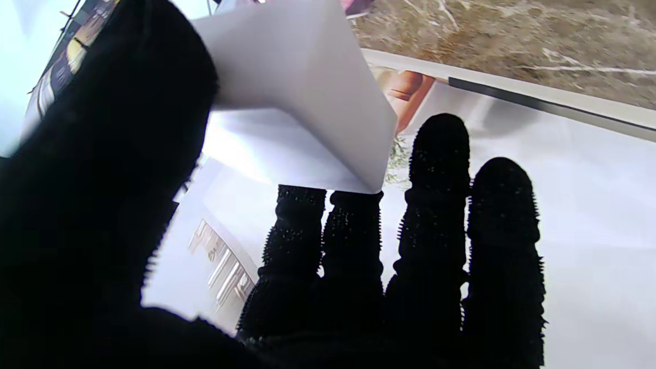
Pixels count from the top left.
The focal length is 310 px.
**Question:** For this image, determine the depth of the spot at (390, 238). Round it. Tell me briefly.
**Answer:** Maybe 63 centimeters.

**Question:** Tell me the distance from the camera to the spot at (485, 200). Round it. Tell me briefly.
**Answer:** Depth: 9 centimeters.

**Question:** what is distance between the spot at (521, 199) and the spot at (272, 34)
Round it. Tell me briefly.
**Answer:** Somewhere around 8 centimeters.

